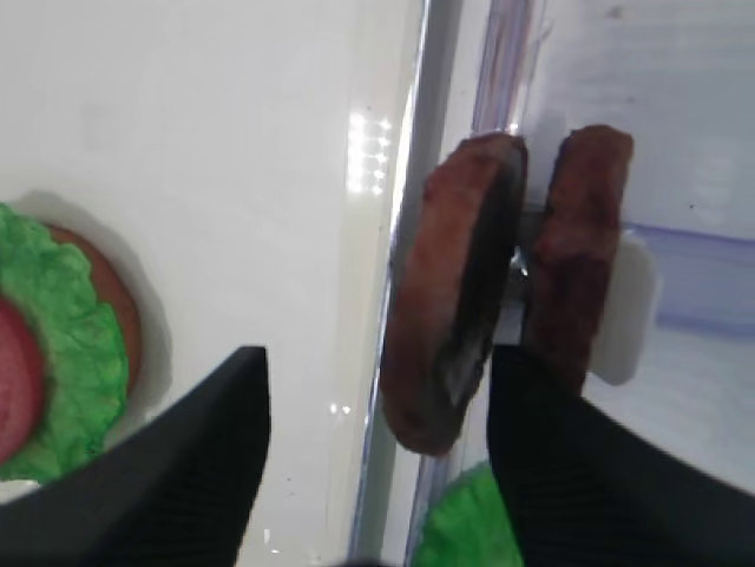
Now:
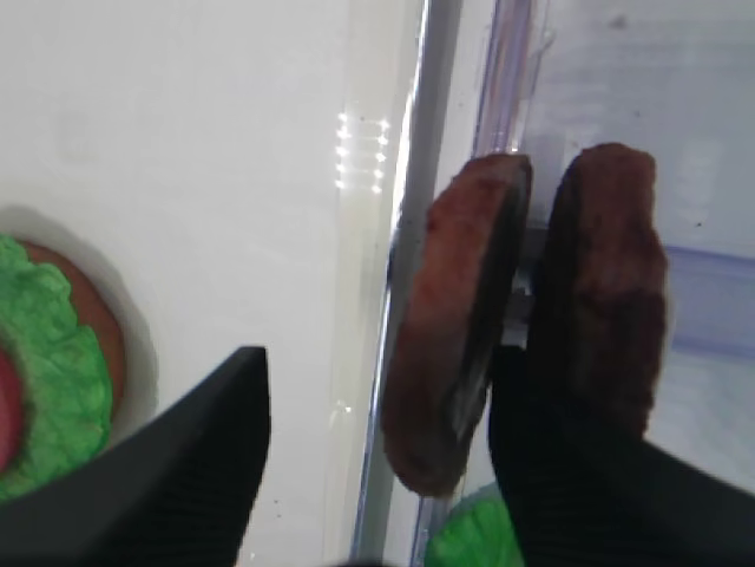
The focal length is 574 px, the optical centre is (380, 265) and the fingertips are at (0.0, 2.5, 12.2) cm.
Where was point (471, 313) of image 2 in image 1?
[462, 276]
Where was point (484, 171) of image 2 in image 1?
[478, 148]
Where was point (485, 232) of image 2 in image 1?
[476, 201]
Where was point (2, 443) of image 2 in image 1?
[25, 415]
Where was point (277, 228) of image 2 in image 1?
[285, 213]
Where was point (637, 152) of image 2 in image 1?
[620, 133]
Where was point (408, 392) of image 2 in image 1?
[404, 349]
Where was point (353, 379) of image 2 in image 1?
[355, 367]
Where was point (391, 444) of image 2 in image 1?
[389, 404]
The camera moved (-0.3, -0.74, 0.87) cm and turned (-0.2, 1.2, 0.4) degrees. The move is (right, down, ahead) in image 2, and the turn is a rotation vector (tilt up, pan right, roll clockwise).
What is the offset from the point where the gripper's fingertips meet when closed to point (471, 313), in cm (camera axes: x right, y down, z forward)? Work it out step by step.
In image 1: (462, 276)
Lens distortion: small
Corrected for the turn = (462, 276) rotated by (0.2, -1.2, -0.4) degrees = (450, 273)
Shift in y = 273 − 313 = -40 px
Pixels from centre = 273 − 265 = 8 px
Depth = (focal length × move down − pixels from centre × move ahead) / shift = (574 × (-0.74) − 8 × 0.87) / (-40) = (-424.76 − 6.96) / (-40) = -431.72 / (-40) = 10.8 cm
Right of the camera = (x − centre x) × depth / focal length = (471 − 380) × 10.8 / 574 = 1.7 cm
Down from the camera = (y − centre y) × depth / focal length = (313 − 265) × 10.8 / 574 = 0.9 cm
From the fingertips = (right, down, depth) − fingertips = (1.7, 0.9, 10.8) − (0.0, 2.5, 12.2) = (1.7, -1.6, -1.4) cm
Would closing now pinch that exact spot? no
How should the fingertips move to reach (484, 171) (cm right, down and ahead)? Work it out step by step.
In image 1: (478, 148)
Lens distortion: small
Corrected for the turn = (478, 148) rotated by (0.2, -1.2, -0.4) degrees = (465, 146)
Shift in y = 146 − 171 = -25 px
Pixels from centre = 146 − 265 = -119 px
Depth = (focal length × move down − pixels from centre × move ahead) / shift = (574 × (-0.74) − (-119) × 0.87) / (-25) = (-424.76 − (-103.53)) / (-25) = -321.23 / (-25) = 12.8 cm
Right of the camera = (x − centre x) × depth / focal length = (484 − 380) × 12.8 / 574 = 2.3 cm
Down from the camera = (y − centre y) × depth / focal length = (171 − 265) × 12.8 / 574 = -2.1 cm
From the fingertips = (right, down, depth) − fingertips = (2.3, -2.1, 12.8) − (0.0, 2.5, 12.2) = (2.3, -4.6, 0.6) cm
Would closing now pinch that exact spot? no
